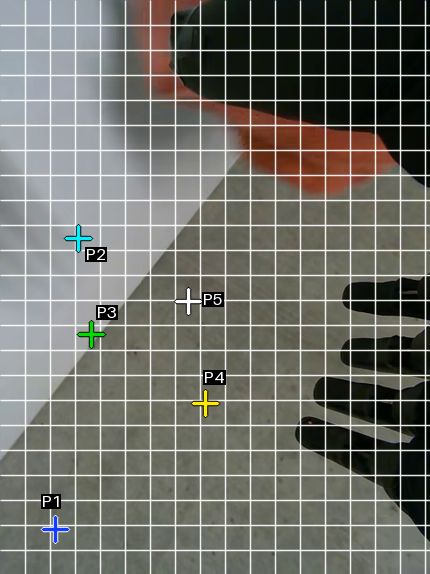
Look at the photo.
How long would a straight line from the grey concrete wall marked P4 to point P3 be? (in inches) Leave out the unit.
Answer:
9.4
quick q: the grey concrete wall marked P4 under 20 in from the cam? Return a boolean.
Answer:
false
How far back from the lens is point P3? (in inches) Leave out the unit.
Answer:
25.1
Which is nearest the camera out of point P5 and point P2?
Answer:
point P2
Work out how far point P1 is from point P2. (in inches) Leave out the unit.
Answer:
18.0
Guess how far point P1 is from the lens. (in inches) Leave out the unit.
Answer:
21.5
